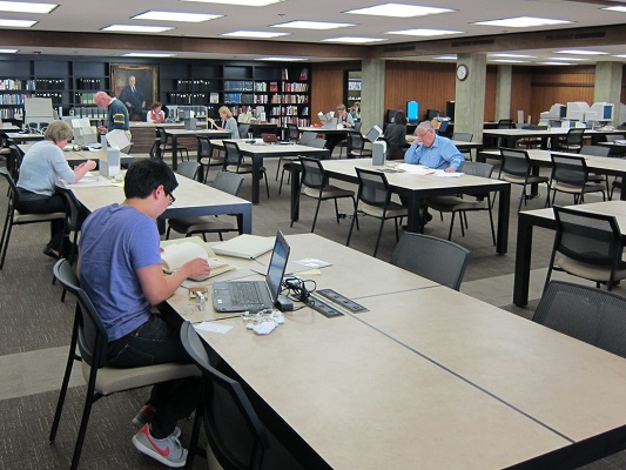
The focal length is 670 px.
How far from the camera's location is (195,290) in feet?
8.78

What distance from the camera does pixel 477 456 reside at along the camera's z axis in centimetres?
152

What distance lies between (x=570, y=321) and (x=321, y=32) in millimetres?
10432

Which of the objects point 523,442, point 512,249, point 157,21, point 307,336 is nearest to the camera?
point 523,442

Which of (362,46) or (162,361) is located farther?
(362,46)

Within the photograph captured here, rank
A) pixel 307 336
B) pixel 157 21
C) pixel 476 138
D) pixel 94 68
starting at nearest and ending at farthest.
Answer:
pixel 307 336, pixel 157 21, pixel 476 138, pixel 94 68

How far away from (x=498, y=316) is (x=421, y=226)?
354 cm

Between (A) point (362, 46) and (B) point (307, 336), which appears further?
(A) point (362, 46)

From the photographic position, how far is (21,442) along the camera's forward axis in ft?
9.40

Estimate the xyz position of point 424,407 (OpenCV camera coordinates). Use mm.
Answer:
(292, 451, 1754)

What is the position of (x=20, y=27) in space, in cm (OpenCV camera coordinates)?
(-518, -367, 1163)

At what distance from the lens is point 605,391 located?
187cm

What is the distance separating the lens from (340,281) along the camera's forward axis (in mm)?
2903

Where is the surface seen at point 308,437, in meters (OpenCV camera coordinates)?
(-0.01, 0.48, 1.58)

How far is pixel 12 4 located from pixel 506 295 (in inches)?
285

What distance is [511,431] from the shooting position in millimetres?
1633

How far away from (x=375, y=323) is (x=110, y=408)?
1535mm

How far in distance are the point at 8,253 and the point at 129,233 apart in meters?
4.28

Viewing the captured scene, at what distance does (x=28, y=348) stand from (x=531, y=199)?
765 cm

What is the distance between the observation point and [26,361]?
12.2 feet

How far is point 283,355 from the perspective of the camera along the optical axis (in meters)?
2.08

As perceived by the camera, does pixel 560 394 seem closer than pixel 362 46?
Yes

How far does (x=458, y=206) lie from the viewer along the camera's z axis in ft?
20.4
